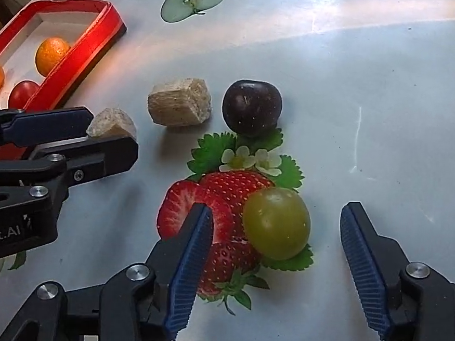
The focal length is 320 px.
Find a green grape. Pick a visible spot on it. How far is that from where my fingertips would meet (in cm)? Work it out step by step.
Where the fingertips would meet: at (277, 216), depth ≈ 12.9 cm
Green grape: at (276, 222), depth ≈ 11.1 cm
Ahead = object depth - fingertip depth = 11.1 - 12.9 = -1.8 cm
Right of the fingertips ≈ -0.1 cm
Down from the fingertips ≈ -0.3 cm
Distance = sqrt(ahead^2 + right^2 + down^2) = sqrt((-1.8)^2 + (-0.1)^2 + (-0.3)^2) = 1.8 cm
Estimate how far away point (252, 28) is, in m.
0.205
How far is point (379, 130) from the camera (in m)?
0.146
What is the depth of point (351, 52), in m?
0.177
